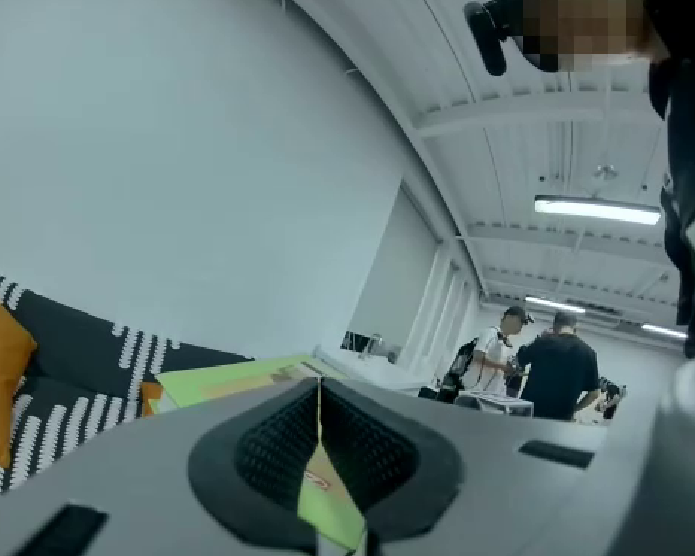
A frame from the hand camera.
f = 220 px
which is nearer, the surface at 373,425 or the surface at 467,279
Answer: the surface at 373,425
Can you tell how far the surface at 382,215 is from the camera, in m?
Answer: about 1.86 metres
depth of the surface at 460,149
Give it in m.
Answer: about 1.93 metres
